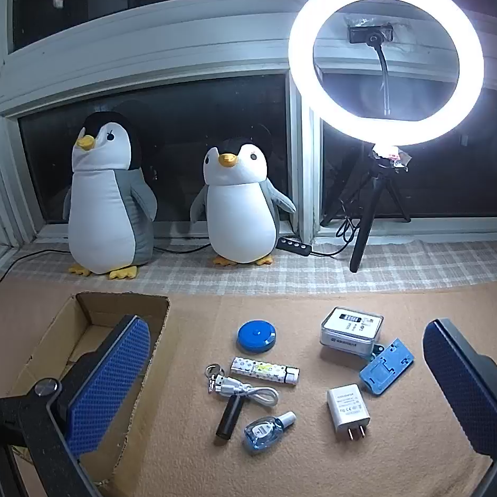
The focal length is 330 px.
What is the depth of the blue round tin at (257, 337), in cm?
43.2
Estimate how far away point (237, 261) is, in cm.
56.0
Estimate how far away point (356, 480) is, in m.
0.24
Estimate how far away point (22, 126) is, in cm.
56.3
